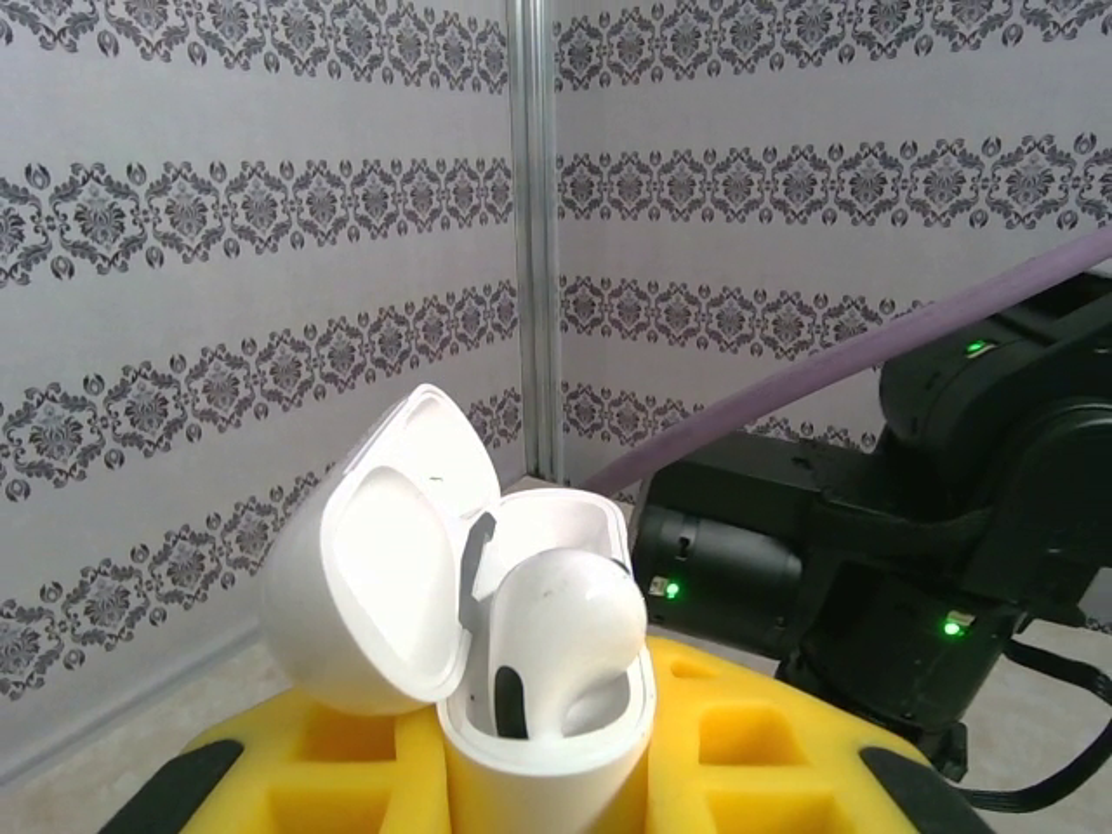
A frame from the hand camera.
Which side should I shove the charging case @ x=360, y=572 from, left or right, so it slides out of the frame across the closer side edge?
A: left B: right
B
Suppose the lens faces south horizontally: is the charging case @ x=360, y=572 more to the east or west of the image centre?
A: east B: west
A
